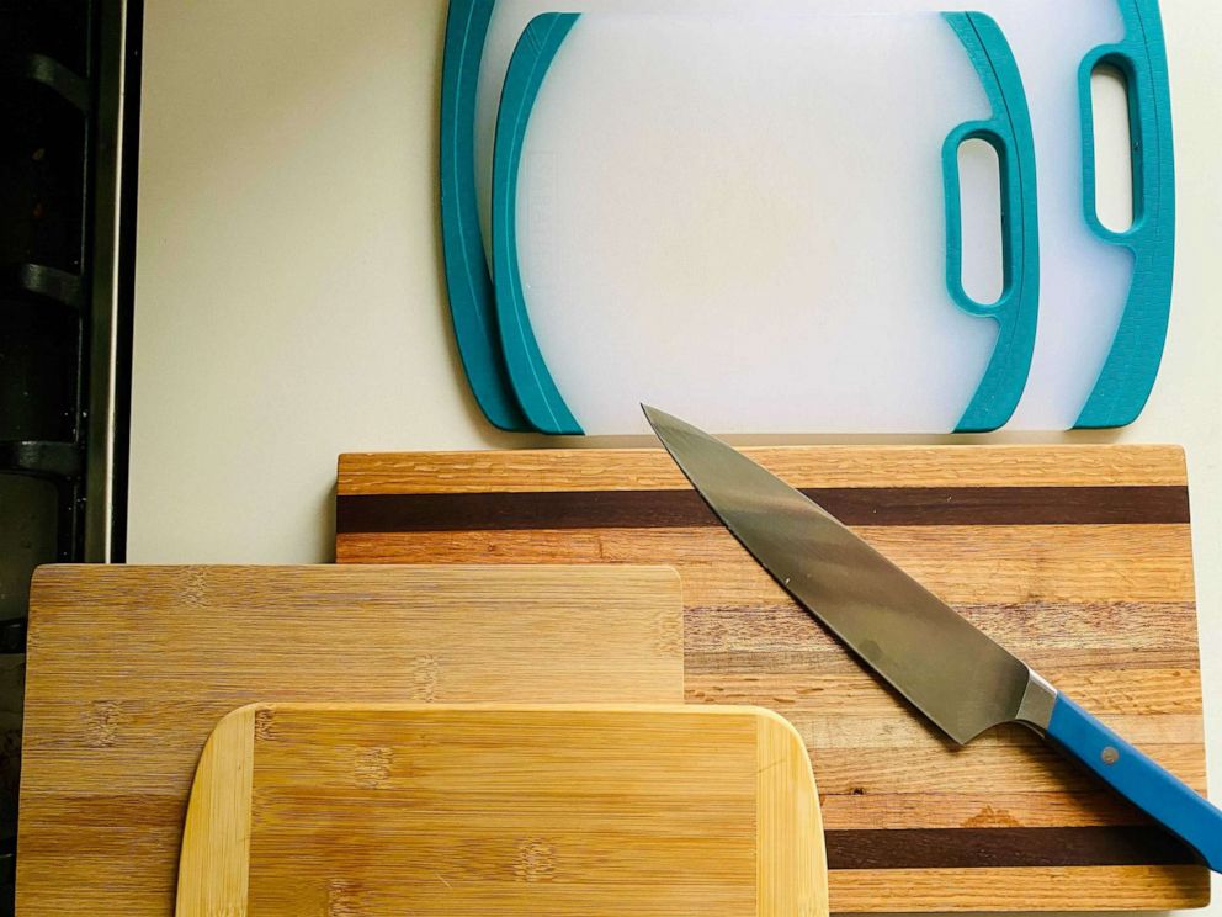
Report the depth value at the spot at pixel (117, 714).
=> 510 millimetres.
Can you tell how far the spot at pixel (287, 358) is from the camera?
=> 598 millimetres.
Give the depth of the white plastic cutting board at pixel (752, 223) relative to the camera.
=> 587 millimetres.
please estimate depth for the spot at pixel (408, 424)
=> 595 millimetres.
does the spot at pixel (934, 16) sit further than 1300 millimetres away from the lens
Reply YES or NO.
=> NO.
